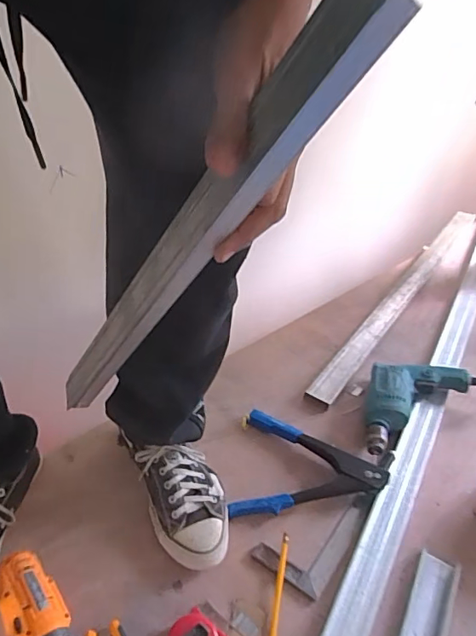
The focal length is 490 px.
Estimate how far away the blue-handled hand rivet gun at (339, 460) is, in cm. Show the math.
Endpoints: (228, 516), (388, 471)
True span ≈ 26.3 cm
Span in the image = √((388 - 228)² + (516 - 471)²) = 166 px
Distance = focal length · true span / span in the image = 490 · 26.3 / 166 = 77.6 cm
